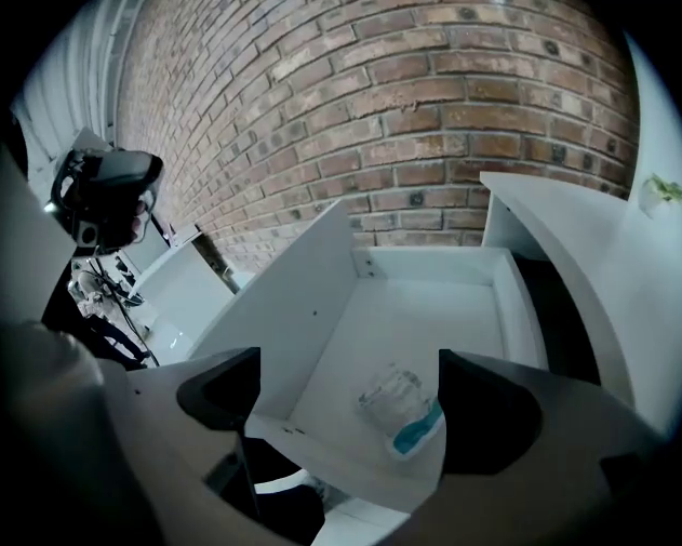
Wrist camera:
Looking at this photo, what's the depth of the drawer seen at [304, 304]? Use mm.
228

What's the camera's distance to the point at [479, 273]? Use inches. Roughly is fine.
10

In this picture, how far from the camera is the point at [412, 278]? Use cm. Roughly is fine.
32

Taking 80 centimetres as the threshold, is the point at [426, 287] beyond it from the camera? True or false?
false

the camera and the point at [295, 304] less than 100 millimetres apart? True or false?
false

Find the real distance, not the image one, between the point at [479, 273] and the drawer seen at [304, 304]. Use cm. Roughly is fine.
31

